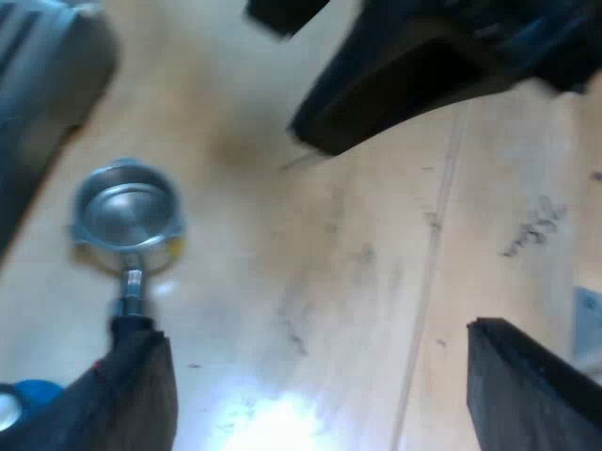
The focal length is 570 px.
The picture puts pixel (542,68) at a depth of 150 mm.
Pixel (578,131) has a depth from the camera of 464 mm.
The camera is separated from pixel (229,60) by 427 mm.
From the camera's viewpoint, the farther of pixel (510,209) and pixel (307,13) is pixel (510,209).
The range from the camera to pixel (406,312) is 368 mm.
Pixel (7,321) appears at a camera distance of 321 mm.
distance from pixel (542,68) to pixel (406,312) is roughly 237 mm
